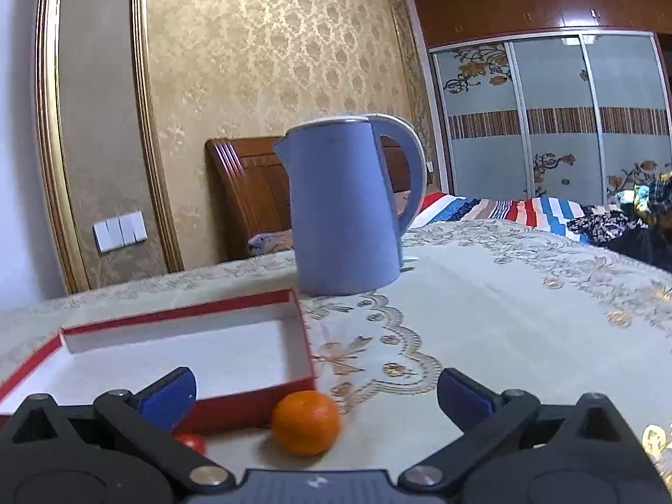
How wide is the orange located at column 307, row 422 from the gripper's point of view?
approximately 4.4 cm
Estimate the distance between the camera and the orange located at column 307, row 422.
approximately 20.8 cm
